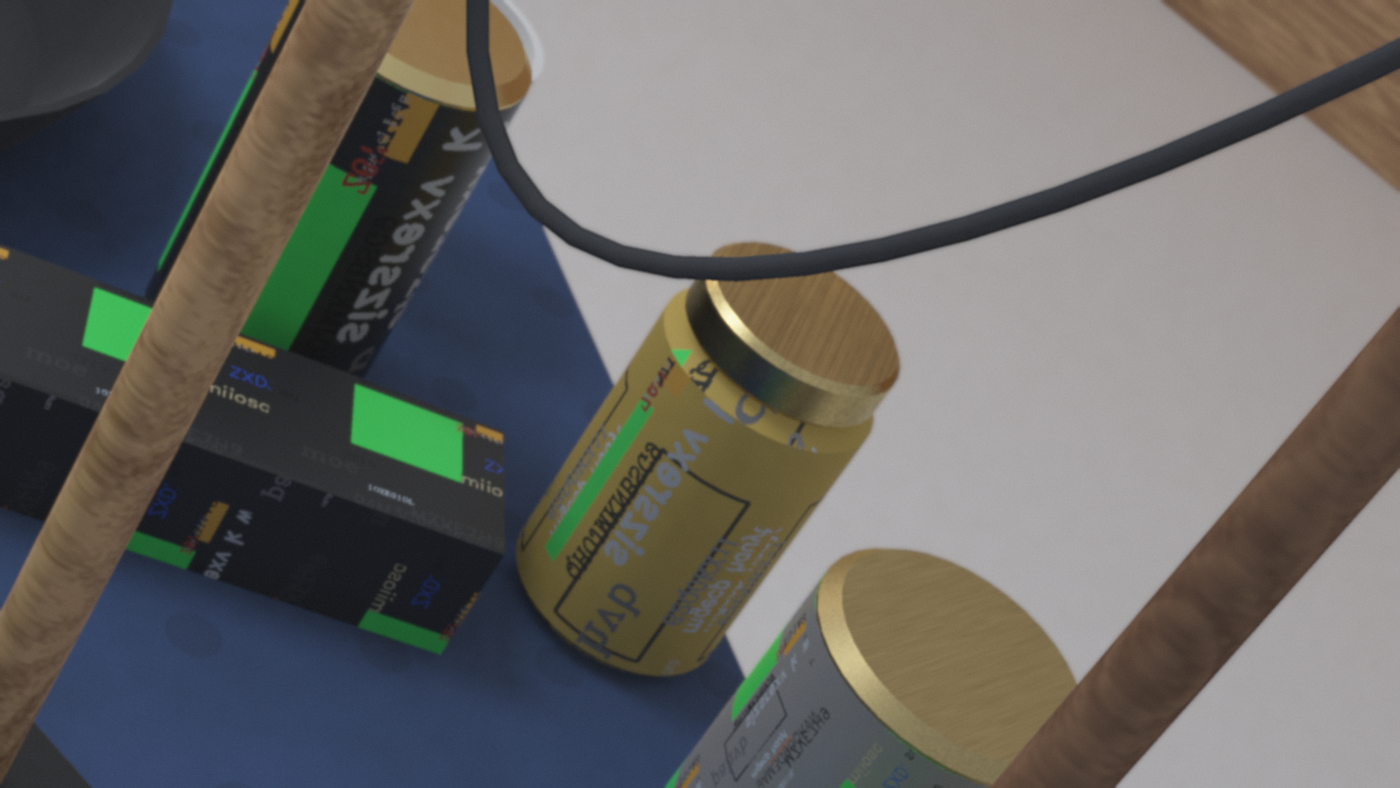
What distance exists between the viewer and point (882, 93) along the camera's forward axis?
2.631 m

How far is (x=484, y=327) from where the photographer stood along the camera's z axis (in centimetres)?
79.5

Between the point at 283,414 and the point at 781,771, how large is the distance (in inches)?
6.38

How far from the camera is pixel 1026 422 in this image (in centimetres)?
226.2

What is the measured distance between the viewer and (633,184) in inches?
87.71

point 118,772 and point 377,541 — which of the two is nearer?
point 118,772

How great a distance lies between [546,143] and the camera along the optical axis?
7.235 feet

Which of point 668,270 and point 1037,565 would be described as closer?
point 668,270

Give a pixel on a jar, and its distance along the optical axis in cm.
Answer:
[705,464], 65.5 cm

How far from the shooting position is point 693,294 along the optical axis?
658 mm

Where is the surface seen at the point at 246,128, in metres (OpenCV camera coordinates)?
(-0.079, -0.046, 0.443)

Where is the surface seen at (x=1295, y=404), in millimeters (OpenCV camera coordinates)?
(603, 11, 2569)

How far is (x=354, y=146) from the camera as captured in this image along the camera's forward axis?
2.130 ft

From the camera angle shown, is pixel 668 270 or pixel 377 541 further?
pixel 377 541

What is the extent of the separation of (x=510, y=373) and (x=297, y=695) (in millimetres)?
176

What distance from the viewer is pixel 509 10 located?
77.2 centimetres

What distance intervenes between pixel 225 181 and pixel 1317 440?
0.657ft
